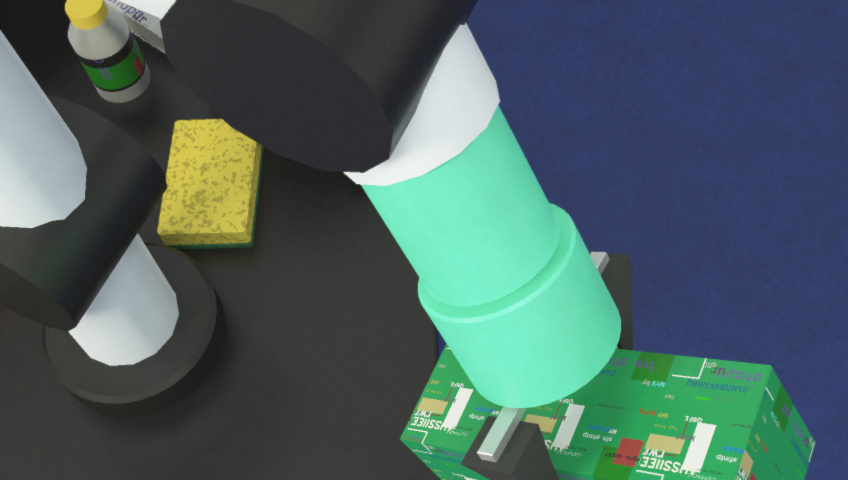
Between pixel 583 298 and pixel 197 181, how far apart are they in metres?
0.45

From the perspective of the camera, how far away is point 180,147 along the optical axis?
909 millimetres

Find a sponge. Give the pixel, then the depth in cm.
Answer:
[210,187], 88.7 cm

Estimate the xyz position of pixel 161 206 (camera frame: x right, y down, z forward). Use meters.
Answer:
(-0.202, -0.026, 0.885)

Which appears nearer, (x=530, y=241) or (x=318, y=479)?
(x=530, y=241)

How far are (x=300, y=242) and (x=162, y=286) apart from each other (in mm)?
130

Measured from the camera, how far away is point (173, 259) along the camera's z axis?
2.783 feet

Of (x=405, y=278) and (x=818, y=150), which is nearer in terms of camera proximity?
(x=405, y=278)

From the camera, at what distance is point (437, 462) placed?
63.7 cm

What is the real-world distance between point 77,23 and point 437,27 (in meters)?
0.55

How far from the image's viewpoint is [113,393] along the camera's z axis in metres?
0.80

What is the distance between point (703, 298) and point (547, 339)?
1.12 m

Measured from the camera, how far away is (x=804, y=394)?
59.12 inches

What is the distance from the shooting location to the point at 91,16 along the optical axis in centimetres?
89.3

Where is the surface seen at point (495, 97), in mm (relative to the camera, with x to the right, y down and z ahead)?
(29, -58, 471)

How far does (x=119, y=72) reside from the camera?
940mm

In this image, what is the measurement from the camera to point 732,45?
179.3cm

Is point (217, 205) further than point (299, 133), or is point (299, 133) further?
point (217, 205)
